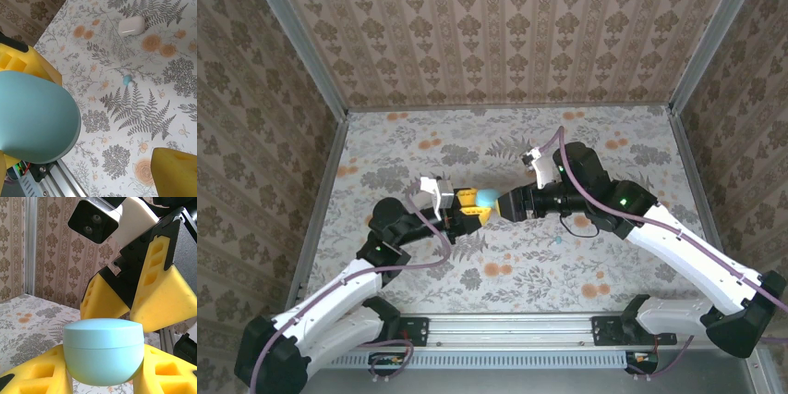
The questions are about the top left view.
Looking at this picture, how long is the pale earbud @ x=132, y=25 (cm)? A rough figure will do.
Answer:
6 centimetres.
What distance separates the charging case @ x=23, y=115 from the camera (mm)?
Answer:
91 millimetres.
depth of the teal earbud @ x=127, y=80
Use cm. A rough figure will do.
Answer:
41 centimetres.
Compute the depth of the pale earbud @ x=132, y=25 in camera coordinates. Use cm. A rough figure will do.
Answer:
44 centimetres.
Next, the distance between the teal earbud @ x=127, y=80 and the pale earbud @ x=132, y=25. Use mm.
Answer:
125 millimetres.
